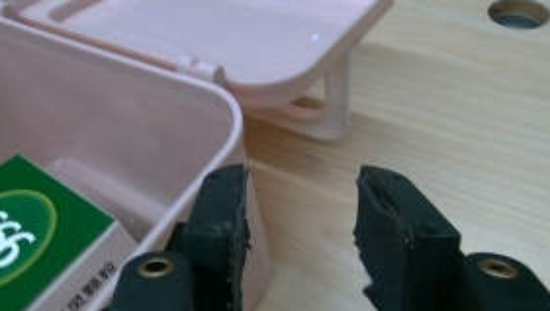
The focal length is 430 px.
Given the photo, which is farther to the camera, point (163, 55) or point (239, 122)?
point (163, 55)

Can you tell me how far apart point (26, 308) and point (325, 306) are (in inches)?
5.79

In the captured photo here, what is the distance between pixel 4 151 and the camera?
0.291 m

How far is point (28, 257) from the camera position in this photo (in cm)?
18.2

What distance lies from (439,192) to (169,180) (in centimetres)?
16.9

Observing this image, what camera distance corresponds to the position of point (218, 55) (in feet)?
0.819

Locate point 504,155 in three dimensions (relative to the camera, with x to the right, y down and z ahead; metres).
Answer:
(0.152, 0.000, 0.285)

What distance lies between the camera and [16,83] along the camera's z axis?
0.868ft

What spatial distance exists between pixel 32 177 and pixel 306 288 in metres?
0.159

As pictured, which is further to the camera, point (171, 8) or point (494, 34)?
point (494, 34)

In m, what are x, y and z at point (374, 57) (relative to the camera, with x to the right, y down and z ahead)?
(0.085, -0.083, 0.368)

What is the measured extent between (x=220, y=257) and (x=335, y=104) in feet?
0.694

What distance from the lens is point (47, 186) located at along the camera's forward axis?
0.208 meters

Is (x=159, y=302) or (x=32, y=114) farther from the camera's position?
(x=32, y=114)

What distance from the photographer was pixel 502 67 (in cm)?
34.1

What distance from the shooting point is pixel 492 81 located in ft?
1.091

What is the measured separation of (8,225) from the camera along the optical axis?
0.194 m

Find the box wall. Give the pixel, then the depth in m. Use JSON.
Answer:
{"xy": [206, 124], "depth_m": 0.184}
